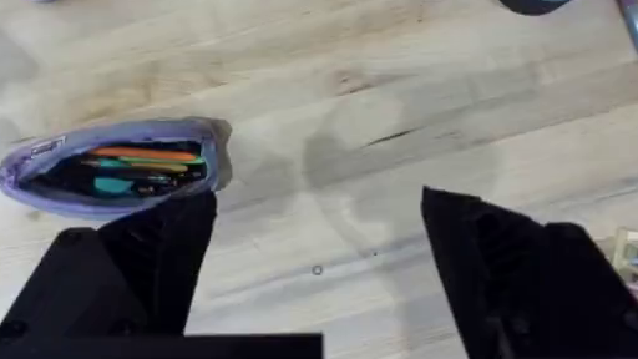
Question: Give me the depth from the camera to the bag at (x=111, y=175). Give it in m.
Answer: 0.461 metres.

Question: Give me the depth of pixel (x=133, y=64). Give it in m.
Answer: 0.498 metres.

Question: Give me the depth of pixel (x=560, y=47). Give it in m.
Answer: 0.486 metres.

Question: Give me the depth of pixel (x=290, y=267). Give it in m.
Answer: 0.508 metres.

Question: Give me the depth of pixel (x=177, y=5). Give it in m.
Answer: 0.493 metres.

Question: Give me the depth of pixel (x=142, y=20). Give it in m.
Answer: 0.495 metres.

